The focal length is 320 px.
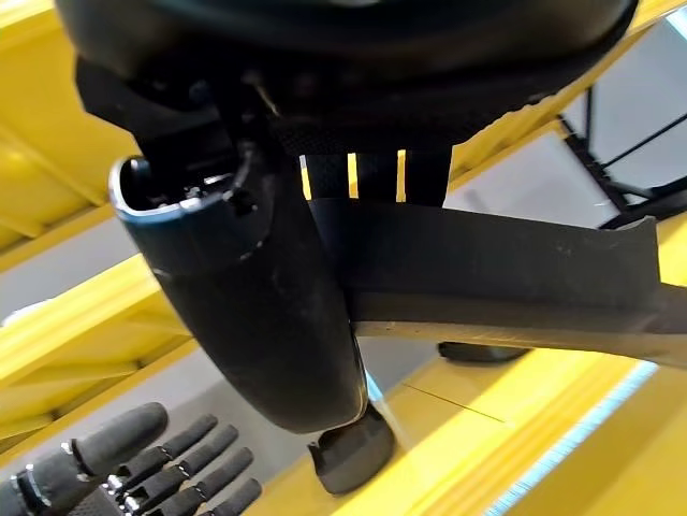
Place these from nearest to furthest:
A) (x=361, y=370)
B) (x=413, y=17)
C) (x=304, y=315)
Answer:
(x=413, y=17), (x=304, y=315), (x=361, y=370)

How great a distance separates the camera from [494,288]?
0.093 meters

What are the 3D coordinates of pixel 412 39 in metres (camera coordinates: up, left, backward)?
(0.030, -0.009, -0.042)

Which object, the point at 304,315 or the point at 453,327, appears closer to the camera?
the point at 304,315

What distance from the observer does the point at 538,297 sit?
0.319 ft

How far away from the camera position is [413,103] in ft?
0.166

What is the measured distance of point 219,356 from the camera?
6.3cm

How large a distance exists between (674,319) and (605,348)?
0.085ft

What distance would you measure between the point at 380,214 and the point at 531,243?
0.163 feet

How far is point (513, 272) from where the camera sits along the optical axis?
0.317ft

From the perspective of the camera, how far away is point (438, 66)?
4.6 centimetres

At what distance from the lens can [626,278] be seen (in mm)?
109

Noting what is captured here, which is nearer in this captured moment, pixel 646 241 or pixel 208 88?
pixel 208 88

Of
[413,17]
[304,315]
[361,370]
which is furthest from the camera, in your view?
[361,370]

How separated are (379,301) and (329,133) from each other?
4.2 cm

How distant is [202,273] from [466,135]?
0.185 ft

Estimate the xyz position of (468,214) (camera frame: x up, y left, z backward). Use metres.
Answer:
(0.016, -0.039, -0.099)

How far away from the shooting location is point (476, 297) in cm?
9.0

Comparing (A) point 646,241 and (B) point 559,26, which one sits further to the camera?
(A) point 646,241

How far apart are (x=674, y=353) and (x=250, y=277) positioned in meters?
0.173

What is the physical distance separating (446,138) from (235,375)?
64 millimetres

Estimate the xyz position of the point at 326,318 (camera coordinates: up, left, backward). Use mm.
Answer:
(-10, 3, -67)

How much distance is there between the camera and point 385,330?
0.299 feet
